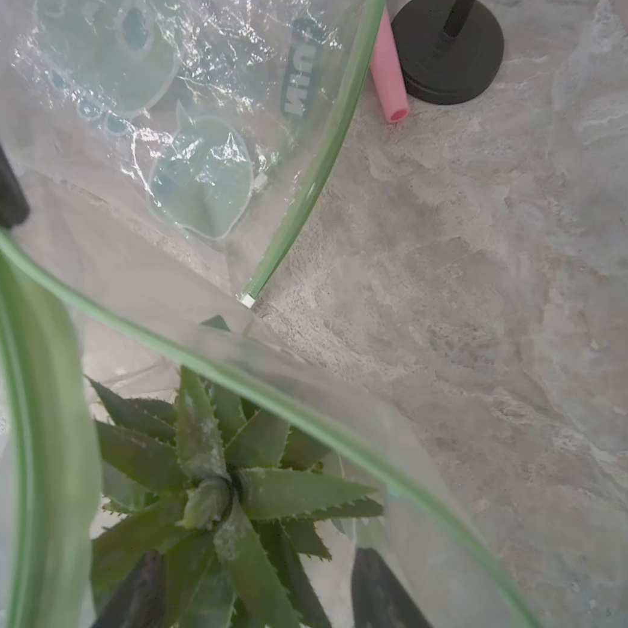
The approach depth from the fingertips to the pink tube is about 39.2 cm.
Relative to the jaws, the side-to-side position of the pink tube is 12.7 cm to the right.
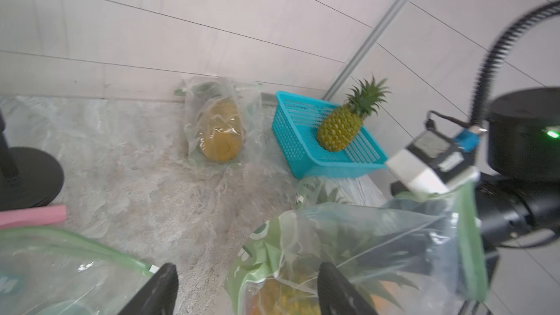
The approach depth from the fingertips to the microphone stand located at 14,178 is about 20.0 cm.
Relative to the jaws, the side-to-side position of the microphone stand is 33.3 cm to the left.
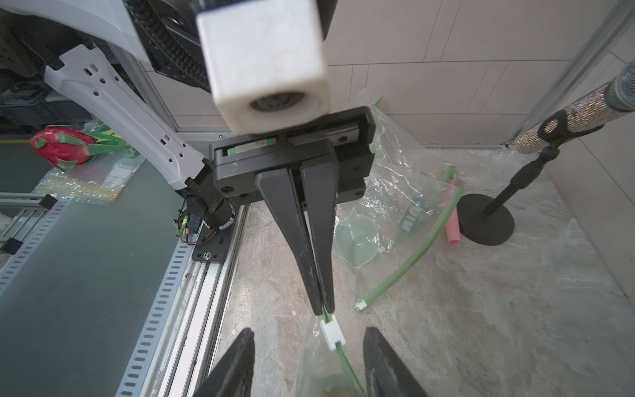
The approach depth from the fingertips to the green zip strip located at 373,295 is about 22.7 cm.
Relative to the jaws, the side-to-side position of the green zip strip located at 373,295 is 11.4 cm to the right.
